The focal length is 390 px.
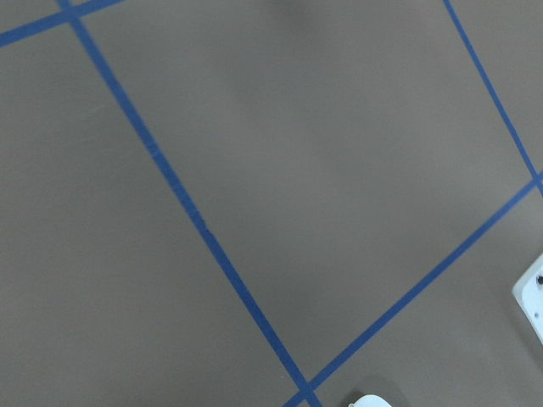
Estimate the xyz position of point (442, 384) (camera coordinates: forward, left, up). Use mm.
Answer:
(424, -184, -194)

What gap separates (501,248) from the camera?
0.473 meters

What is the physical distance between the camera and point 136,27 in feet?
1.149

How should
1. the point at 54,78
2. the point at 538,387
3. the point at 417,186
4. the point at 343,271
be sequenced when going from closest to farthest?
the point at 54,78 → the point at 343,271 → the point at 417,186 → the point at 538,387

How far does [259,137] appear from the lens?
380mm

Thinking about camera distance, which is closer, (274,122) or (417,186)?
(274,122)

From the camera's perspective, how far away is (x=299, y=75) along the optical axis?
15.85 inches

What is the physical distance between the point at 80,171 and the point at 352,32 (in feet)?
1.022

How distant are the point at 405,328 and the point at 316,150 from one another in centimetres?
21.0

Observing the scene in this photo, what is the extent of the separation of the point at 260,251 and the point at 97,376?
0.552 ft

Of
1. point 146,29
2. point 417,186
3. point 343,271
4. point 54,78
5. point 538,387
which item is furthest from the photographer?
point 538,387

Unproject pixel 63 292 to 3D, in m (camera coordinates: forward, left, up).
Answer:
(0.311, 0.165, -0.069)

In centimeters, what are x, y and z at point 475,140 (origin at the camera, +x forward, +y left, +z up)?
(47.9, -24.8, 7.9)

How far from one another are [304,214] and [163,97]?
0.559 ft

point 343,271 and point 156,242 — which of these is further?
point 343,271

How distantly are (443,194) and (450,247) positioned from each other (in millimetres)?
60

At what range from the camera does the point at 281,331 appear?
37.0 centimetres

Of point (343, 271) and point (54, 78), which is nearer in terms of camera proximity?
point (54, 78)

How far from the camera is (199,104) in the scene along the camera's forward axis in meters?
0.363

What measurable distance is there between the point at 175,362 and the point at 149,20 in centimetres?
30.2

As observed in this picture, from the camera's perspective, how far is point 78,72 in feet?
1.083

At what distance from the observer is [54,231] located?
31.3 cm

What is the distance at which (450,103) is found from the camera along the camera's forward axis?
473 millimetres
